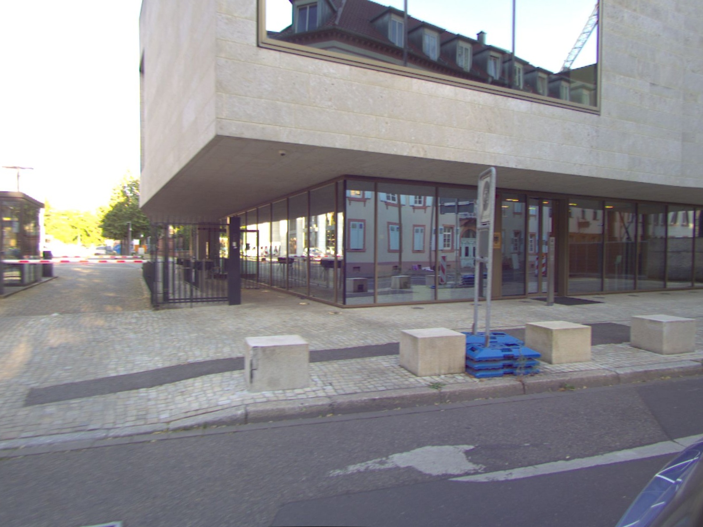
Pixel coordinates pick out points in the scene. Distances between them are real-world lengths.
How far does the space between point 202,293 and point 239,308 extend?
3.64 m

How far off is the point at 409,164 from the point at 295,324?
12.9ft

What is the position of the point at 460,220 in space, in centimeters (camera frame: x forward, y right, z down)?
(3245, 789, -301)

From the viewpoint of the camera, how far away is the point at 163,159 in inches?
438

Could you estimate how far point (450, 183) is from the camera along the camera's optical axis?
11.2 meters

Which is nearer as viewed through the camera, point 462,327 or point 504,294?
point 462,327

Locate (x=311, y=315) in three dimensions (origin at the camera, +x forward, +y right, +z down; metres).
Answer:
(8.84, -0.81, 1.02)

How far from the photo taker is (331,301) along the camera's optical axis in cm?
1049

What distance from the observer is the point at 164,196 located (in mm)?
14056

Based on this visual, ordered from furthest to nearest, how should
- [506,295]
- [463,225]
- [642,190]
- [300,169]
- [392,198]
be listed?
[463,225], [392,198], [642,190], [506,295], [300,169]

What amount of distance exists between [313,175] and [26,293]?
9213 millimetres

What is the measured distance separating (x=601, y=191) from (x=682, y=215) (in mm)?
52483

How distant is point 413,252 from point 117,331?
79.8 feet

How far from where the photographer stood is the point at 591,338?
24.1 ft

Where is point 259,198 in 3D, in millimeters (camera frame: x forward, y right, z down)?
(14970, -3218, -2176)

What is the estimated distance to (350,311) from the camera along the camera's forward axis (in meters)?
9.33

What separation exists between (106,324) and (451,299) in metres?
7.90

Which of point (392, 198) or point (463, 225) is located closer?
point (392, 198)

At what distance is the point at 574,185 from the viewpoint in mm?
12343

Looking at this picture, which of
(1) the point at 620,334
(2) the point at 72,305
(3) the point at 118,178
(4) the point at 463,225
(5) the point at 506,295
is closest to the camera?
(1) the point at 620,334

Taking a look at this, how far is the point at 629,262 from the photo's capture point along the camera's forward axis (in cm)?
2444

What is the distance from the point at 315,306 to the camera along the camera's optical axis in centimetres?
996

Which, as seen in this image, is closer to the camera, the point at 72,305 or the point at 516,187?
the point at 72,305
